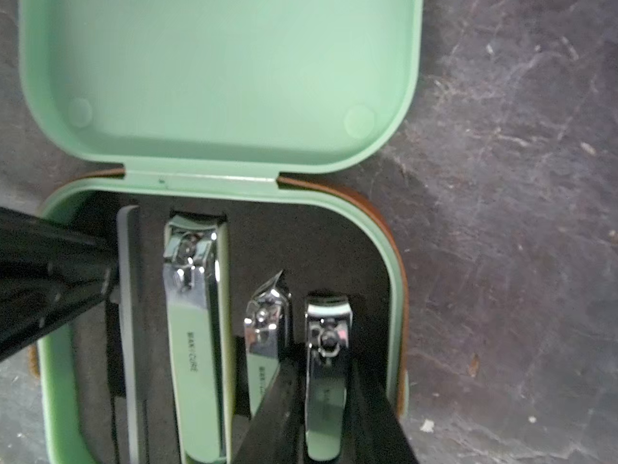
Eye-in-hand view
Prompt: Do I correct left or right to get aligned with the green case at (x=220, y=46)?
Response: left

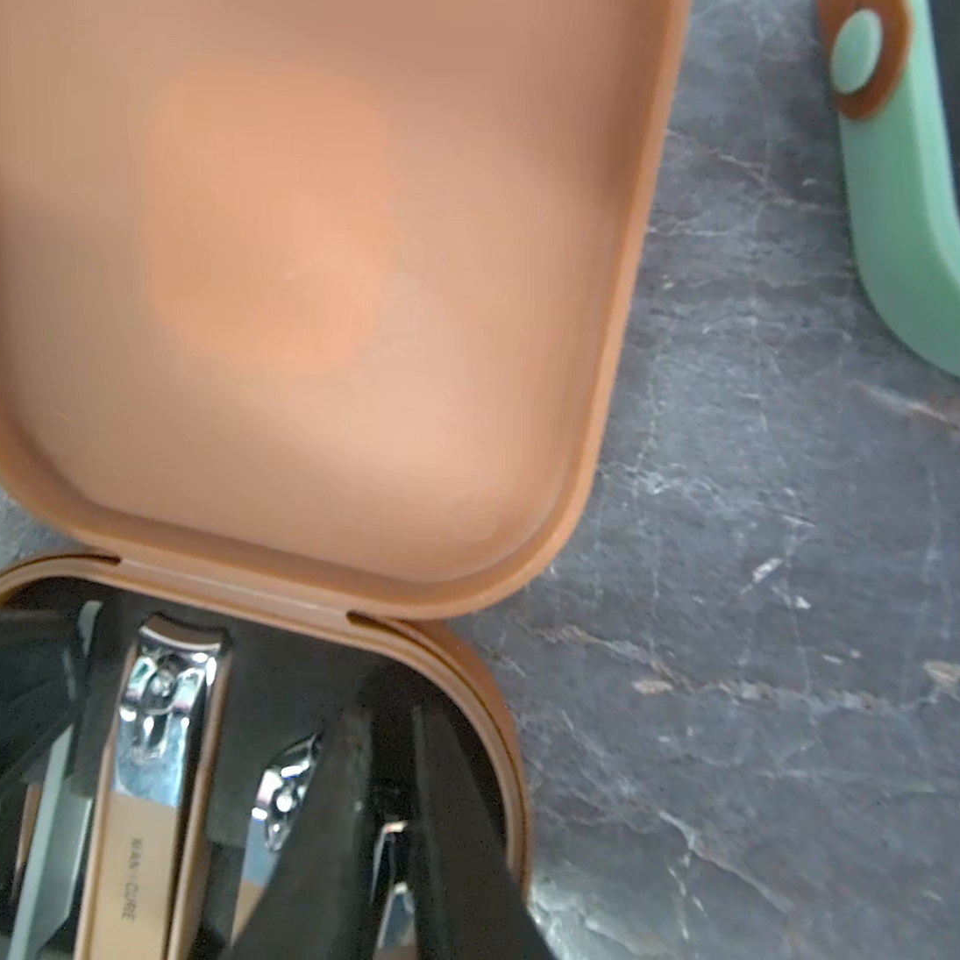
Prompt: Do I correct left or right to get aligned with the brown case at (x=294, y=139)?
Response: left

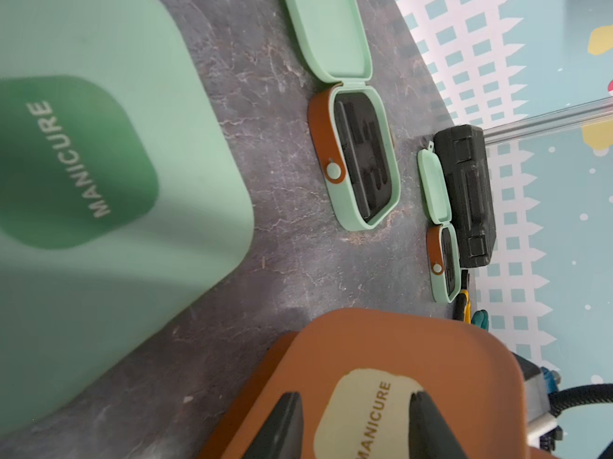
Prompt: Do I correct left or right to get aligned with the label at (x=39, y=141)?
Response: left

